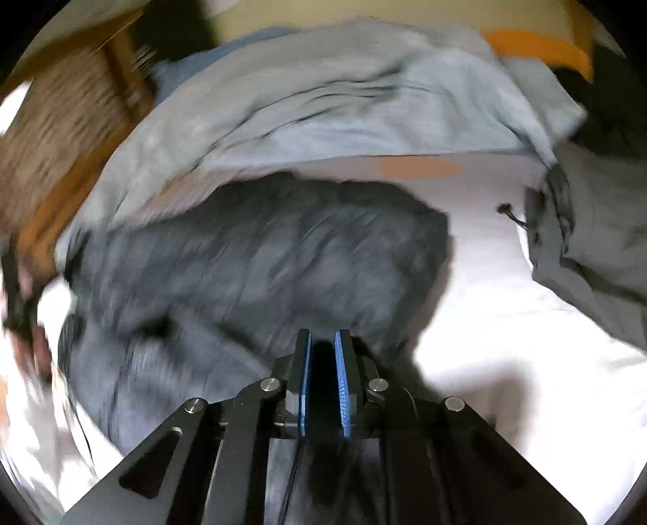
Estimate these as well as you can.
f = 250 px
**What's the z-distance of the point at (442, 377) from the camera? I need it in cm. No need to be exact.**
roughly 15cm

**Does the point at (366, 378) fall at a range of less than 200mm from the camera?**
yes

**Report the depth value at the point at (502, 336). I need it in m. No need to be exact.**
roughly 0.16m

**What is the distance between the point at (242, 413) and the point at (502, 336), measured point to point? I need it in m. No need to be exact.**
roughly 0.19m

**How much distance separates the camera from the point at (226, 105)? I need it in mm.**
roughly 483mm

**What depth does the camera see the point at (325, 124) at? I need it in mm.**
roughly 394mm

